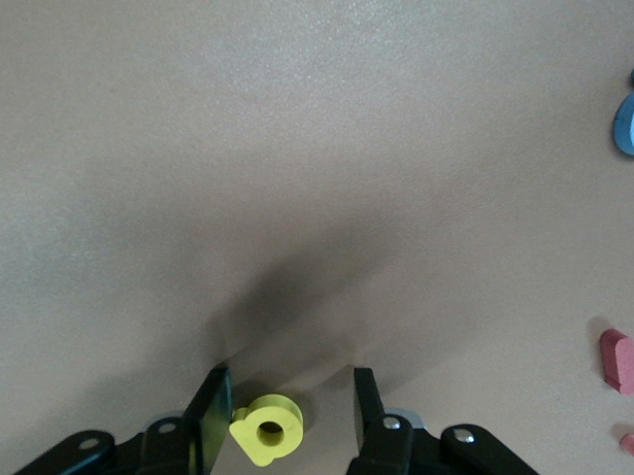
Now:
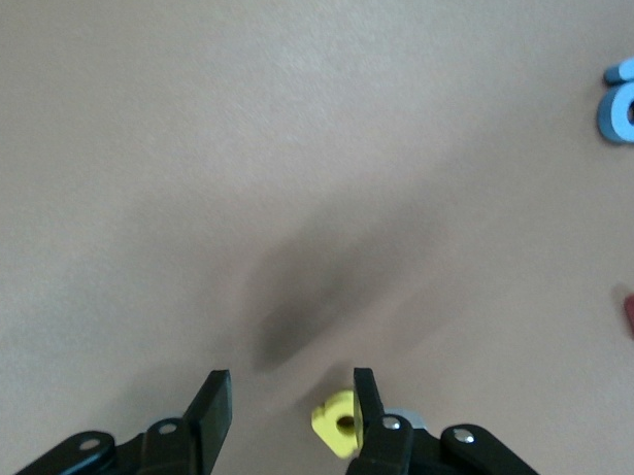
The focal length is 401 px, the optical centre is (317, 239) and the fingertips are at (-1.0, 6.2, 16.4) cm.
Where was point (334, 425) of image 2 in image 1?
[254, 430]
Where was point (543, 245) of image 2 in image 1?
[526, 262]
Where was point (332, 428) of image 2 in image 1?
[252, 433]
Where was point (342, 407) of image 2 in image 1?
[267, 412]
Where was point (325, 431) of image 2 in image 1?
[243, 436]
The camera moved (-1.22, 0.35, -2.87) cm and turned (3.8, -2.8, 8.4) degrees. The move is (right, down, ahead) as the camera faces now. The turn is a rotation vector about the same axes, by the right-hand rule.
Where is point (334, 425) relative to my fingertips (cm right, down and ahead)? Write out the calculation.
In image 1: (254, 430)
Lens distortion: small
Corrected for the turn = (254, 430) rotated by (-3.8, 2.8, -8.4) degrees = (303, 469)
Disparity in y = 469 - 425 = 44 px
Pixels from centre = 469 - 239 = 230 px
Depth = (focal length * move down - pixels from centre * move ahead) / disparity = (401 * 0.35 - 230 * (-2.87)) / 44 = (140.35 - (-660.1)) / 44 = 800.45 / 44 = 18.2 cm
Right of the camera = (x - centre x) * depth / focal length = (334 - 317) * 18.2 / 401 = 0.8 cm
Down from the camera = (y - centre y) * depth / focal length = (425 - 239) * 18.2 / 401 = 8.4 cm
From the fingertips = (right, down, depth) - fingertips = (0.8, 8.4, 18.2) - (-1.0, 6.2, 16.4) = (1.8, 2.2, 1.8) cm
Would the fingertips close on that exact spot? no
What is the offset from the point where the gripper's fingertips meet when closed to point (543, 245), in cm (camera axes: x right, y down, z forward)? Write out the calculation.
In image 1: (526, 262)
Lens distortion: small, but the parallax is too slight for a reliable depth
Depth by eye ~ 18.0 cm
Right of the camera ~ 10.3 cm
Down from the camera ~ 0.3 cm
From the fingertips = (right, down, depth) - fingertips = (10.3, 0.3, 18.0) - (-1.0, 6.2, 16.4) = (11.3, -5.9, 1.6) cm
Would the fingertips close on that exact spot? no
